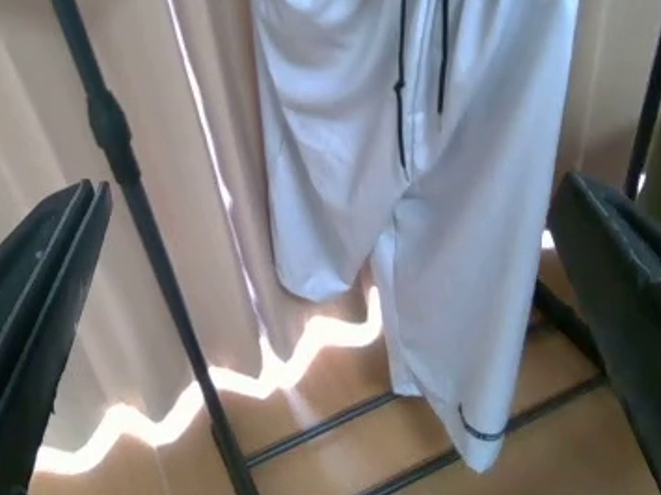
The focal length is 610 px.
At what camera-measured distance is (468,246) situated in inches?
23.00

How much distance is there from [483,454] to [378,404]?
17.40 inches

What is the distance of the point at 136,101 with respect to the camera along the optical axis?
730 mm

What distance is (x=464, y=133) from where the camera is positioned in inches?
20.95

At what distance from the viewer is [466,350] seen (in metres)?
0.664

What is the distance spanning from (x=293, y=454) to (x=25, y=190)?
0.656m

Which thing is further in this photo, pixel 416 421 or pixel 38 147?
pixel 416 421

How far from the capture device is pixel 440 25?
0.483 metres

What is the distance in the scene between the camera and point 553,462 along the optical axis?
109.4cm

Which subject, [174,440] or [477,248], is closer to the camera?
[477,248]

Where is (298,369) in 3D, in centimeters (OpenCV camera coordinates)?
(-6.6, 23.9, 120.4)

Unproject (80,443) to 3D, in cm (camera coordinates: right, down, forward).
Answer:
(-45.1, 35.4, 106.6)

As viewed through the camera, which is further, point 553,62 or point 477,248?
point 477,248

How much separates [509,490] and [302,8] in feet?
2.840

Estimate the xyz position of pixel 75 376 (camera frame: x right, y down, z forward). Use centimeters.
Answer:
(-42.2, 21.2, 97.0)

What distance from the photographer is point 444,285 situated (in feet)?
2.113

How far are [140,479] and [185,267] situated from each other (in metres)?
0.424

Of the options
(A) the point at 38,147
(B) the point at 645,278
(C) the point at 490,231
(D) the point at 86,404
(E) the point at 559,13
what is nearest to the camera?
(B) the point at 645,278

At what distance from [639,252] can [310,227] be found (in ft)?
2.499

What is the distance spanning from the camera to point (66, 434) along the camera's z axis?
3.391ft

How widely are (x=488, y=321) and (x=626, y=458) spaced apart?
2.187 feet

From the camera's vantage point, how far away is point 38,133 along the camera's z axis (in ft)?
2.288

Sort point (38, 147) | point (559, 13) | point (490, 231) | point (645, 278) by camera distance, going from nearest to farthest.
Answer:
point (645, 278) < point (559, 13) < point (490, 231) < point (38, 147)
